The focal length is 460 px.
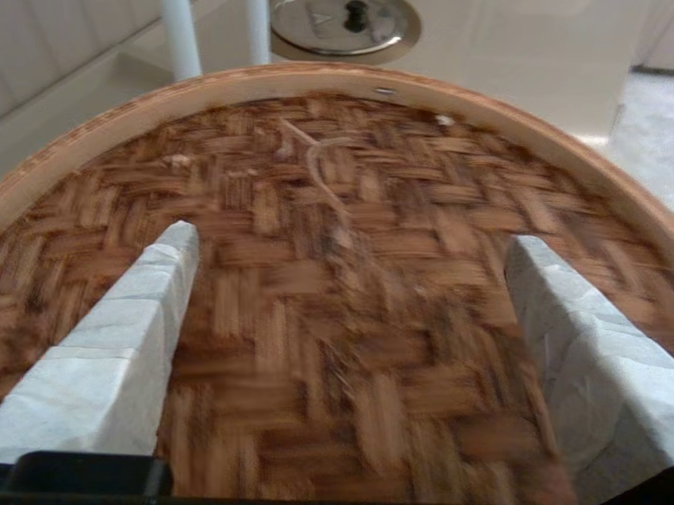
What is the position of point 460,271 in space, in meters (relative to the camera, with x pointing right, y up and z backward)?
(0.042, -0.007, -0.161)

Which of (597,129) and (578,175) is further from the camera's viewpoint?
(597,129)

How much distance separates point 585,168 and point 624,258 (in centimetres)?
4.2

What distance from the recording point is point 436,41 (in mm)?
801

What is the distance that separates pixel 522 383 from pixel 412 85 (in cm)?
14.3

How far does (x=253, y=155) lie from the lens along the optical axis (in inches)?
7.91

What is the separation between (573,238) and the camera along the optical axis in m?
0.17

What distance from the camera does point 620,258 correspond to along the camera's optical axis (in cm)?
16.3

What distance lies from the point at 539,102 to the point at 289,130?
571 millimetres

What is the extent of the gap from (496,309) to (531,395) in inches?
1.14

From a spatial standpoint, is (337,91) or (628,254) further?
(337,91)

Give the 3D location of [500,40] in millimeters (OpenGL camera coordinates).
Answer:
(270, 353, -773)

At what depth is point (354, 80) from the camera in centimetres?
22.8

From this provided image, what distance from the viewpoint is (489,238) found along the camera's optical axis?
0.17 meters

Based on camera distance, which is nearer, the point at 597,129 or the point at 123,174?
the point at 123,174

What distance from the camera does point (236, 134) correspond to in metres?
0.21

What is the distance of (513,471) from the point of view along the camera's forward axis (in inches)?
4.78
